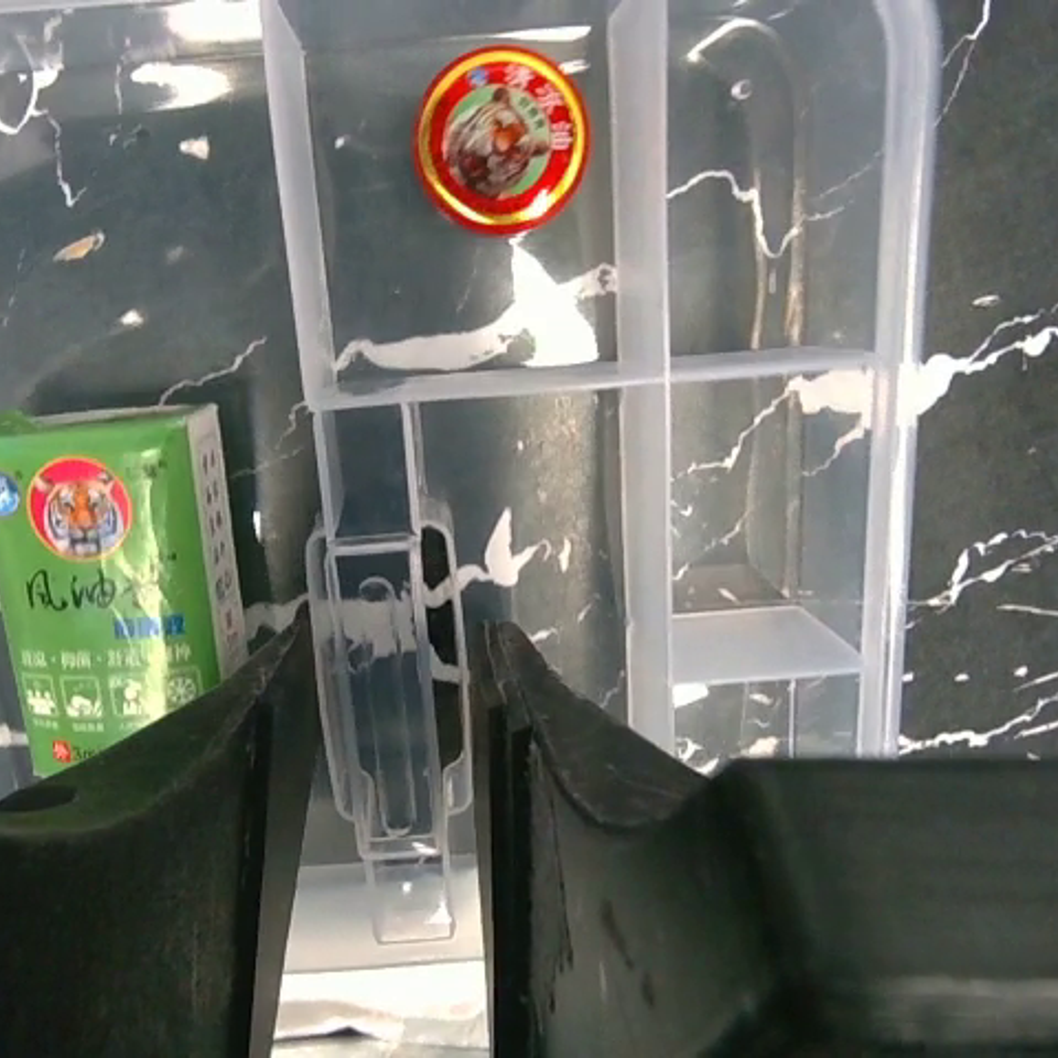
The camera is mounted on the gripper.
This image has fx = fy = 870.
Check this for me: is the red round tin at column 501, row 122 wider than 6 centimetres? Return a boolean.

false

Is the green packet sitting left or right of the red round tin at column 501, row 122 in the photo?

left

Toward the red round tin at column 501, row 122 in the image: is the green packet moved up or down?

up

